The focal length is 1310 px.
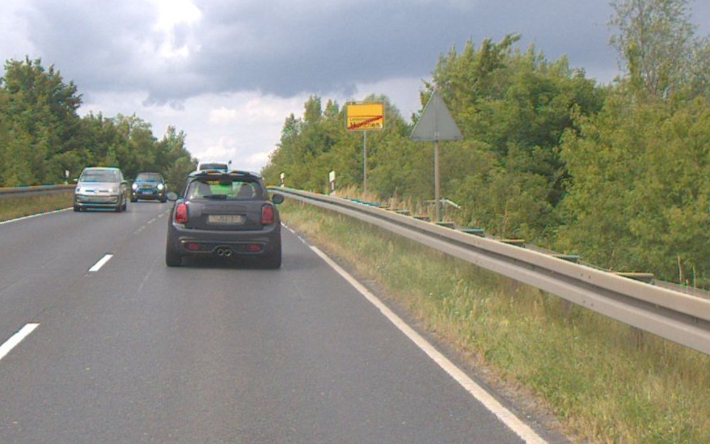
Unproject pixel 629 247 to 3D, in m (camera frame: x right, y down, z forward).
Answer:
(3.25, 0.29, 15.88)

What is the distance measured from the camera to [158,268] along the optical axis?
18998 millimetres

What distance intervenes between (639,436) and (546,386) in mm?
1795

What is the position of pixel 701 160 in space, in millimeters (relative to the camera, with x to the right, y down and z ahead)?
(3830, -655, 14851)

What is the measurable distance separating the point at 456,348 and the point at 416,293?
3.73 m

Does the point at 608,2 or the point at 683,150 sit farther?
the point at 608,2

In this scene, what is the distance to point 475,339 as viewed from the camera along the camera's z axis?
11.4 meters

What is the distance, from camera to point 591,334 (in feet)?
34.9

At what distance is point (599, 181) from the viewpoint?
17.1m

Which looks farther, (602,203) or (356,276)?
(356,276)

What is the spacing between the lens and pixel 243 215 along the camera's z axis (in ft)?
62.0

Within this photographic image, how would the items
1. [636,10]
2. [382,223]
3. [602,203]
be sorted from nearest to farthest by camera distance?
1. [602,203]
2. [382,223]
3. [636,10]

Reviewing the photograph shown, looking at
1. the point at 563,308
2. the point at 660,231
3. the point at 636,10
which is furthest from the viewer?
the point at 636,10

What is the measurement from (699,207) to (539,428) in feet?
20.7

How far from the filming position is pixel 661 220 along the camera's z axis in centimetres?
1358

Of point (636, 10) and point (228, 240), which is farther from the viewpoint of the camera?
point (636, 10)

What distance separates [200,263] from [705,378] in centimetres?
1245

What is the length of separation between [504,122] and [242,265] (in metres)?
17.2

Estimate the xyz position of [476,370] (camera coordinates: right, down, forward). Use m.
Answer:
(0.93, 1.08, 10.23)

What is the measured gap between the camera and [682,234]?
44.5ft

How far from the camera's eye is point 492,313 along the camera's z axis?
12.4 m

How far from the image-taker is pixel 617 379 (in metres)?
8.75

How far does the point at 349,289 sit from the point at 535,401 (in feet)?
24.8
